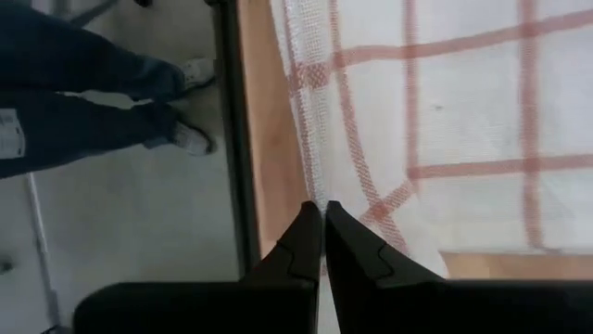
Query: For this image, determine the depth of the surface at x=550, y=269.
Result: 153 millimetres
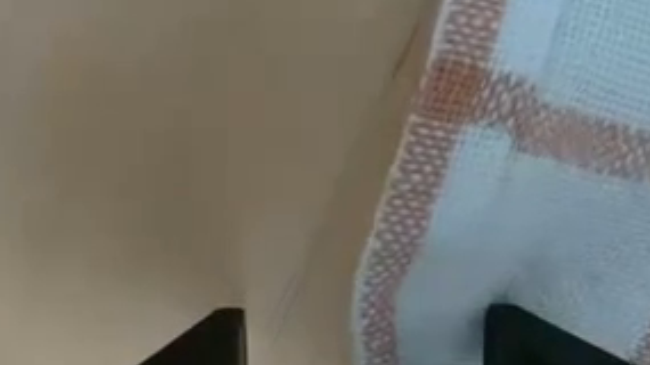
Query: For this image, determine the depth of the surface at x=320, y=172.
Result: 116 millimetres
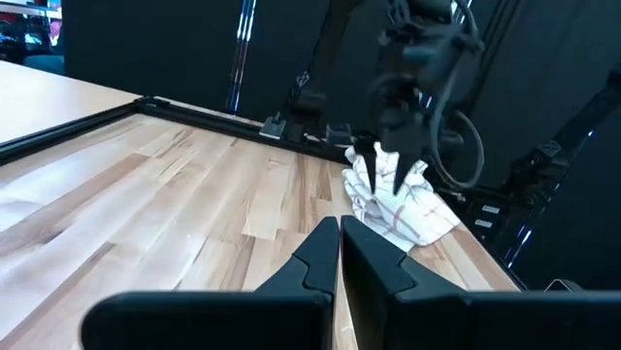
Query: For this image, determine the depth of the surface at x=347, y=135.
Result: 461 millimetres
